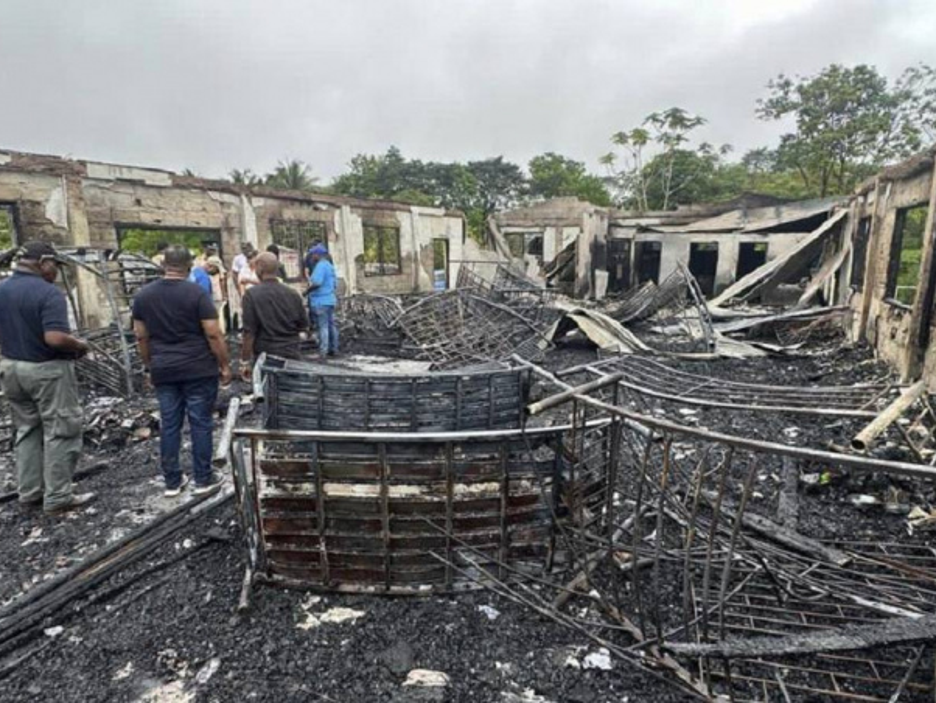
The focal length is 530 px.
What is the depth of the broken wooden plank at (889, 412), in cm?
196.0
